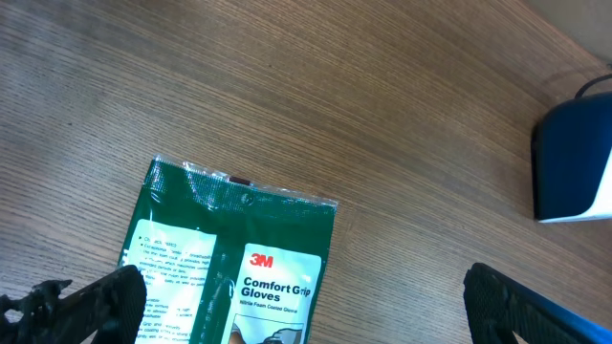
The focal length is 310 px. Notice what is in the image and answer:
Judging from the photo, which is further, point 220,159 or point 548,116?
point 548,116

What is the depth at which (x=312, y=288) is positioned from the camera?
0.227 meters

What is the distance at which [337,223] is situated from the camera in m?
0.250

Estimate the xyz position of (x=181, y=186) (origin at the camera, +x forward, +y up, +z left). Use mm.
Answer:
(213, -10, 87)

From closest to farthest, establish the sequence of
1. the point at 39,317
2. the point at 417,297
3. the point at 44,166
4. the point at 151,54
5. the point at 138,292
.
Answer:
the point at 39,317
the point at 138,292
the point at 44,166
the point at 151,54
the point at 417,297

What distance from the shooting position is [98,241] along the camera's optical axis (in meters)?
0.198

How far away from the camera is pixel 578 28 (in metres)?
0.362

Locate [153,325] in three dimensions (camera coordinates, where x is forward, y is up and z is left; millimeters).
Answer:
(192, -95, 96)

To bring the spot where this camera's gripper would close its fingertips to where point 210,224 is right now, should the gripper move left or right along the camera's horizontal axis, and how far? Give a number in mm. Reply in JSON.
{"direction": "left", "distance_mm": 65}

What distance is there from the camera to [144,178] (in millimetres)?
209

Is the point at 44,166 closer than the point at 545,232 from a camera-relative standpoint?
Yes

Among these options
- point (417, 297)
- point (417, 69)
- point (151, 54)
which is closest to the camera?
point (151, 54)

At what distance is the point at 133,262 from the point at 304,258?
11.3 cm

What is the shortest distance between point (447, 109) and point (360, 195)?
0.410 feet

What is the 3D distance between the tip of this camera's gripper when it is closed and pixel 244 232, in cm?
12.9

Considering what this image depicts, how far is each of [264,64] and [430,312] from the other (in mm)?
252

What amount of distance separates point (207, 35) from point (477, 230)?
29.1 centimetres

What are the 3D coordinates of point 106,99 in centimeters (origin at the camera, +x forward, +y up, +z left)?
(20.7, 4.9, 13.5)

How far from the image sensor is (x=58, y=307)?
0.066 m

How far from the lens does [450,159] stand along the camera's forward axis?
0.292m

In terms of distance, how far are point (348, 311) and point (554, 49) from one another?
368mm

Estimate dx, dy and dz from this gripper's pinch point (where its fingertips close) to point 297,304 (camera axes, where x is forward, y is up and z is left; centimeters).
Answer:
(12.4, -5.9, 0.6)

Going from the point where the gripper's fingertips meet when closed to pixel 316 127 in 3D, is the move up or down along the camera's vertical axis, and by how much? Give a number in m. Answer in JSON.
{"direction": "up", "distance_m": 0.070}

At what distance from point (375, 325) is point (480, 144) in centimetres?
19.8

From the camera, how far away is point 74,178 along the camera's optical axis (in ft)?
0.645

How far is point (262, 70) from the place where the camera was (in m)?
0.243
